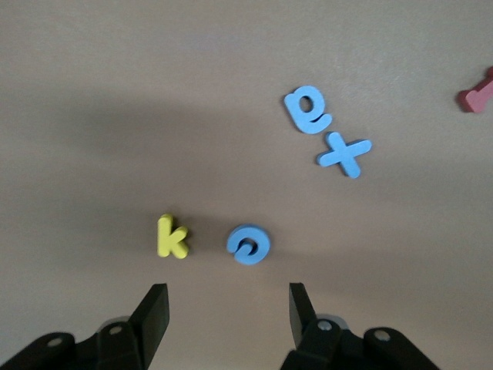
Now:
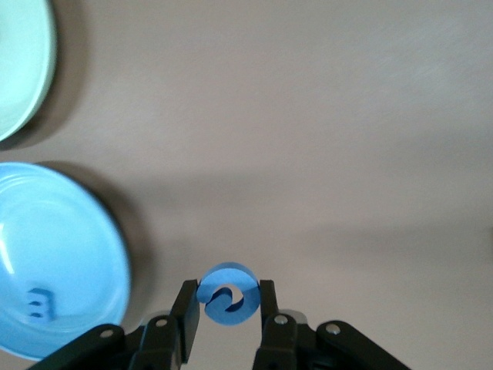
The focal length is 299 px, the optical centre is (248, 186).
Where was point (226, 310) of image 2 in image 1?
moved
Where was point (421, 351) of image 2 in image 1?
[89, 319]
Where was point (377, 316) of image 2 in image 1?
[48, 276]
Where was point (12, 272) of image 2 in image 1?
out of view
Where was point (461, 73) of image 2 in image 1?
[165, 34]
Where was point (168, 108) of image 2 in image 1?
out of view
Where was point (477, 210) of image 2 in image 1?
[160, 192]
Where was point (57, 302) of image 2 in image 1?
out of view
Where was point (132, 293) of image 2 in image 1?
out of view
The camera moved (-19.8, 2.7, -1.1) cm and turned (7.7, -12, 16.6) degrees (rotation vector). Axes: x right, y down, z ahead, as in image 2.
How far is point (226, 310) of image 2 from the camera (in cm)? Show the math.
In image 1: it moved, so can't triangulate
Depth: about 14.9 cm
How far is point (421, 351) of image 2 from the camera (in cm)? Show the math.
In image 1: (89, 319)
Lens distortion: small
Corrected for the turn = (89, 319) rotated by (-7.7, 12, -16.6) degrees = (201, 390)
Shift in x = 201 - 421 = -220 px
Pixels from centre = 201 - 248 = -47 px
Depth = (focal length * move right - pixels from centre * move ahead) / shift = (299 * (-19.8) - (-47) * (-1.1)) / (-220) = (-5920.2 - 51.7) / (-220) = -5971.9 / (-220) = 27.1 cm
